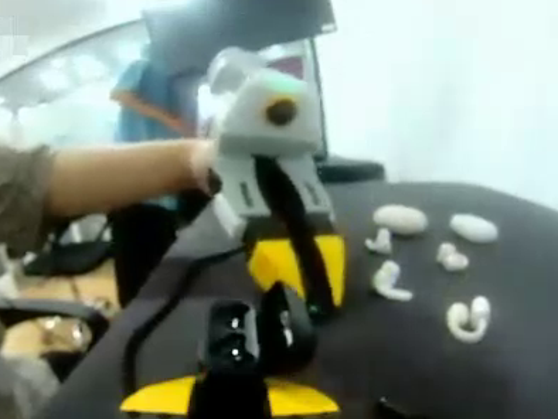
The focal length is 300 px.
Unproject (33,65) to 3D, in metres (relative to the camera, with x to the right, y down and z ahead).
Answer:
(-2.584, -1.739, 2.219)

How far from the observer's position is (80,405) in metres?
0.092

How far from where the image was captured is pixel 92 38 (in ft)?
7.523

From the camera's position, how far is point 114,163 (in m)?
0.288

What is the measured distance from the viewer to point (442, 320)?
153 millimetres

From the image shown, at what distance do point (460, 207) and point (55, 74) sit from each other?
140.24 inches

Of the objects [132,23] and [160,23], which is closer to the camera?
[160,23]

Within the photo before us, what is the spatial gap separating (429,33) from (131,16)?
9.077ft

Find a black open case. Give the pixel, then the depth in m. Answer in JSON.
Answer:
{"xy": [261, 331], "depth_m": 0.104}

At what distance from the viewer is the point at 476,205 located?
45.2 centimetres

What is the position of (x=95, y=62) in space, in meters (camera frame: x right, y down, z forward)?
(-1.778, -1.585, 2.402)

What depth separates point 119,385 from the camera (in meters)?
0.110

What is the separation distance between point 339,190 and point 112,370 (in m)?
0.577

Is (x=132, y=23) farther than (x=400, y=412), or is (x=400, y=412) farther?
(x=132, y=23)

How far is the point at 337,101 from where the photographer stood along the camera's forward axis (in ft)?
6.421

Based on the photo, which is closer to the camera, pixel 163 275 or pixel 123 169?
pixel 163 275

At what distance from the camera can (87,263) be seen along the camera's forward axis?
1127 mm

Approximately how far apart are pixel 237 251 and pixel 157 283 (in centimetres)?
9.3
